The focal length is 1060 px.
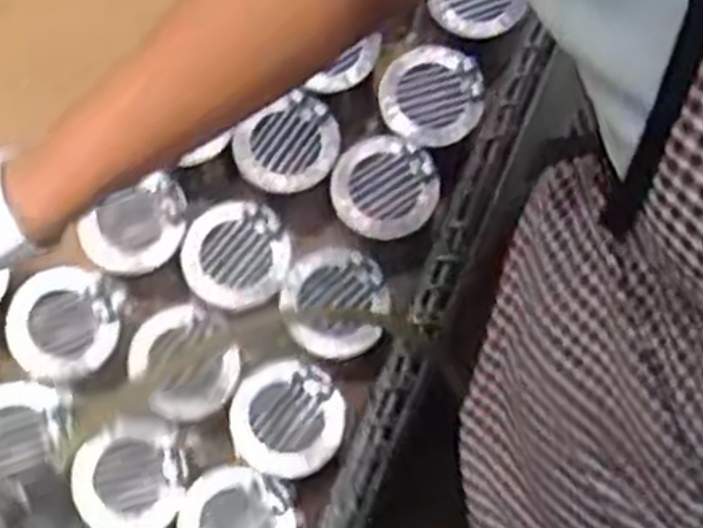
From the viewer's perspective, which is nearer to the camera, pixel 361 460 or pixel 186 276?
pixel 361 460

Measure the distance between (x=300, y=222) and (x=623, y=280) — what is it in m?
0.501

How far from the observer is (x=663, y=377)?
1.591 ft

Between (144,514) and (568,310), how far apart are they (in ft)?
1.394

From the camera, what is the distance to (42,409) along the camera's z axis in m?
0.825

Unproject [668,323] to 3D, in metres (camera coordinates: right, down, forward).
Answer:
(0.141, 0.027, 0.475)

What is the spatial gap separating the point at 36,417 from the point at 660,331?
52.4cm

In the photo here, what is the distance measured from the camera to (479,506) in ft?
1.913

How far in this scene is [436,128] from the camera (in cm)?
90.4

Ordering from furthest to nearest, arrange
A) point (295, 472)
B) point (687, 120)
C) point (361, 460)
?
point (295, 472), point (361, 460), point (687, 120)

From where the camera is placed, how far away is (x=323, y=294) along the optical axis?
2.815 ft

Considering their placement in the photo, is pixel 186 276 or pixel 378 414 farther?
pixel 186 276

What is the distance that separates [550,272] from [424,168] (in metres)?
0.358

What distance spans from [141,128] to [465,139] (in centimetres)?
43.9

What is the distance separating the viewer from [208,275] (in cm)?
86.3

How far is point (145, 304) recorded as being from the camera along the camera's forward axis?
3.087 ft

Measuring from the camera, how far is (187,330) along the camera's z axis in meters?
0.846

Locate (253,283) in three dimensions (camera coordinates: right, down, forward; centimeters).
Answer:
(-7.9, 1.6, 85.7)

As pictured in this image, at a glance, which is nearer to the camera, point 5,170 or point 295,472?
point 5,170

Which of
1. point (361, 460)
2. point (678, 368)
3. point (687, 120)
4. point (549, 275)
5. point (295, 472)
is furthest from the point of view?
point (295, 472)

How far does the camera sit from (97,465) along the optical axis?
81.8 cm

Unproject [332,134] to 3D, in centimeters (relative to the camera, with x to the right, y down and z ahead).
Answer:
(-1.6, -11.0, 89.8)

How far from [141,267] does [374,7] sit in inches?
15.99
